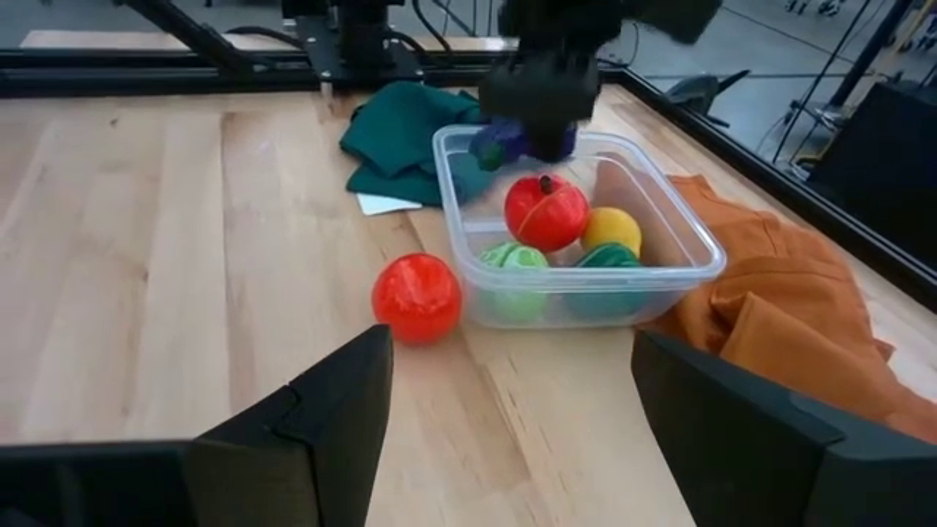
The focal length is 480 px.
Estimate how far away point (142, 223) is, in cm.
34.4
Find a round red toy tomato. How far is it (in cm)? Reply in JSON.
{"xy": [415, 293], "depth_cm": 27.5}
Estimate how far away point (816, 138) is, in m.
2.696
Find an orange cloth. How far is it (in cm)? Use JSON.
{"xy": [776, 316], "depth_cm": 26.2}
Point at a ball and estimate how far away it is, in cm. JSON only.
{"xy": [609, 226], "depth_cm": 34.8}
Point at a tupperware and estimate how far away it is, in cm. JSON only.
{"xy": [571, 297], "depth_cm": 28.7}
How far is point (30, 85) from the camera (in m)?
0.442
